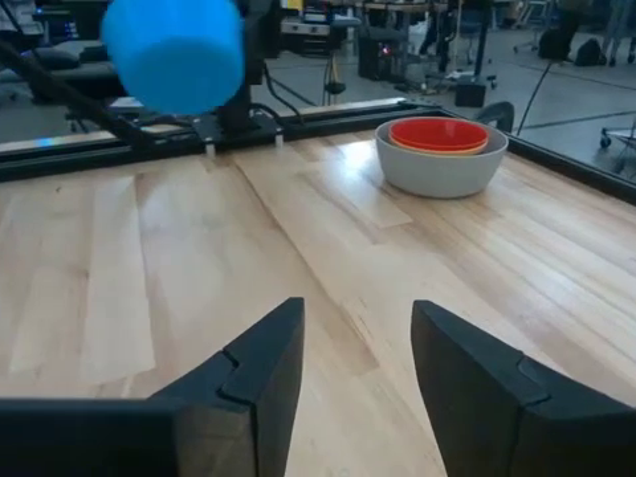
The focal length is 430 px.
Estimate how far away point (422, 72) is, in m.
4.988
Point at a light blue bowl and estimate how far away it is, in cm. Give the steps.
Position in the image: (172, 39)
Edges: (110, 56), (243, 56)
Apparent size = 243 - 110 = 133 px
Actual size ≈ 10.2 cm
Distance from the camera = focal length × actual size / apparent size = 430 × 10.2 / 133 = 33.0 cm
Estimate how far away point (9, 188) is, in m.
0.541
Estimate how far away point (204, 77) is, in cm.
35.3
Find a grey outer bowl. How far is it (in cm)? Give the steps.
Position in the image: (433, 176)
Edges: (379, 157), (500, 163)
Apparent size = √((500 - 379)² + (163 - 157)²) = 121 px
Actual size ≈ 13.9 cm
Distance from the camera = focal length × actual size / apparent size = 430 × 13.9 / 121 = 49.4 cm
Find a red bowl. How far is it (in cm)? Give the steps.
Position in the image: (443, 127)
Edges: (390, 134), (486, 134)
Apparent size = 486 - 390 = 96 px
Actual size ≈ 12.0 cm
Distance from the camera = focal length × actual size / apparent size = 430 × 12.0 / 96 = 53.8 cm
